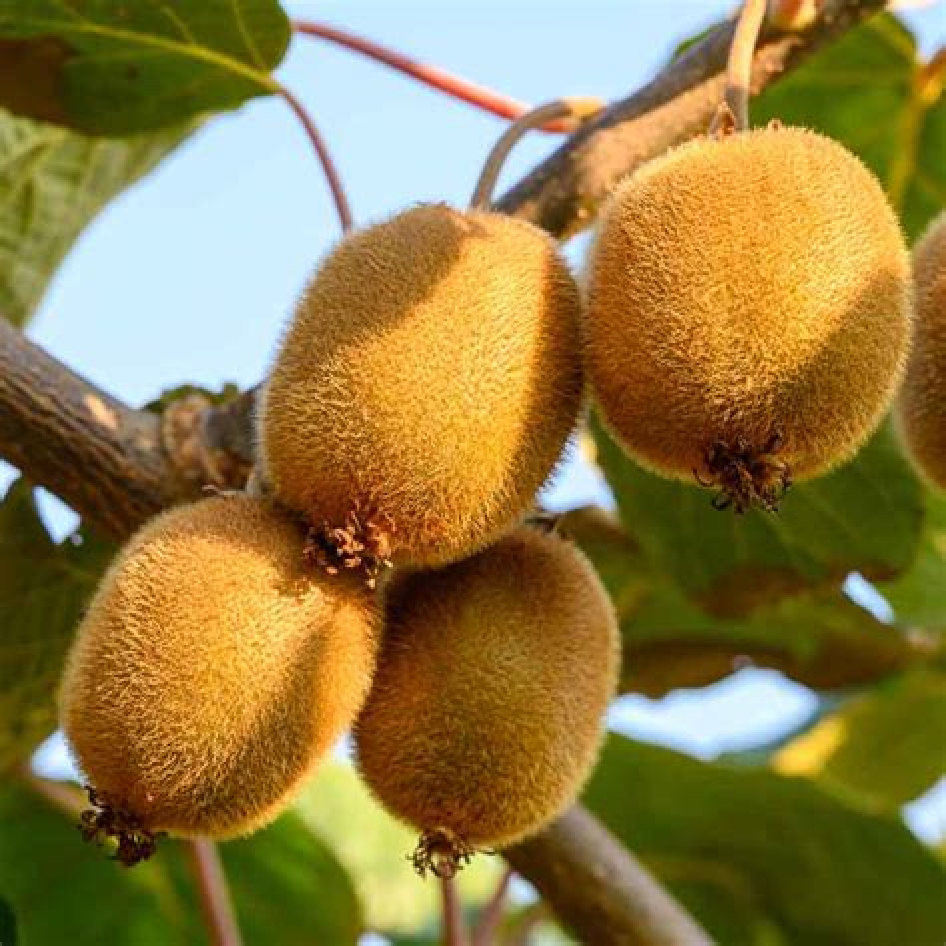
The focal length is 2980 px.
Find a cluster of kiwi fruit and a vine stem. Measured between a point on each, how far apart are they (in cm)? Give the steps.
Cluster of kiwi fruit: at (458, 479), depth ~ 46.5 cm
Vine stem: at (426, 72), depth ~ 57.7 cm
Difference in the image plane ~ 7.9 cm
Depth difference = 57.7 - 46.5 = 11.2 cm
Straight-line distance = sqrt(difference in the image plane**2 + depth difference**2) = sqrt(7.9**2 + 11.2**2) = 13.7 cm
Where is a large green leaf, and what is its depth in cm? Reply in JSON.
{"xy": [783, 537], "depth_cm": 62.6}
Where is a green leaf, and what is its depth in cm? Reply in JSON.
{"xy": [727, 643], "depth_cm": 73.3}
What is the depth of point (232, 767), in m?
0.46
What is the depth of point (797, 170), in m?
0.47
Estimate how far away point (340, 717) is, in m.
0.47
